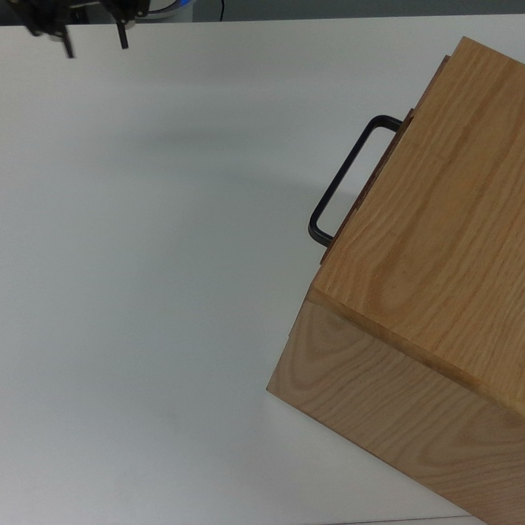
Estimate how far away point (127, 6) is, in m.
0.64
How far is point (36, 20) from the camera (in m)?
0.62
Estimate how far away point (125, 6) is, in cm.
64.1
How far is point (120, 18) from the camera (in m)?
0.64
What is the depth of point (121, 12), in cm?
63.2
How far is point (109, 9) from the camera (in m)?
0.62
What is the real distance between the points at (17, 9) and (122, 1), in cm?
10.4
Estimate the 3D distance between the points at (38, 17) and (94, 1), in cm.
6.2
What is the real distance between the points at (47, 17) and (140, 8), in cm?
9.2
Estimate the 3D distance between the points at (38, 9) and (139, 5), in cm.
9.9
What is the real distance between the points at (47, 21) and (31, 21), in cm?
2.2
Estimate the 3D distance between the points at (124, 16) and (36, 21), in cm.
8.5
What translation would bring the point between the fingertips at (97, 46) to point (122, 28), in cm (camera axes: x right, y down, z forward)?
3.0, -0.9, -2.8
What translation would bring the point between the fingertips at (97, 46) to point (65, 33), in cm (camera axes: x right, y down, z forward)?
-2.6, -0.1, -3.8
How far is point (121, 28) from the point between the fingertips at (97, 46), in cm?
4.6
